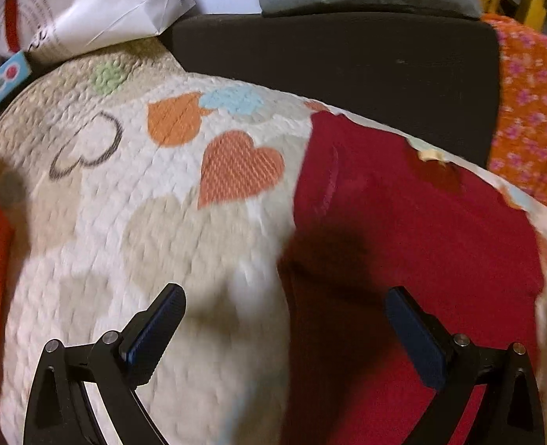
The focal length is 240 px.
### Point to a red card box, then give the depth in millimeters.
I can't tell, because I don't see any red card box.

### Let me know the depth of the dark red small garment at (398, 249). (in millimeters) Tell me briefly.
Looking through the camera, the dark red small garment at (398, 249) is about 197 millimetres away.

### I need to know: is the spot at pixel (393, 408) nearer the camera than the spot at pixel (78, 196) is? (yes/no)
Yes.

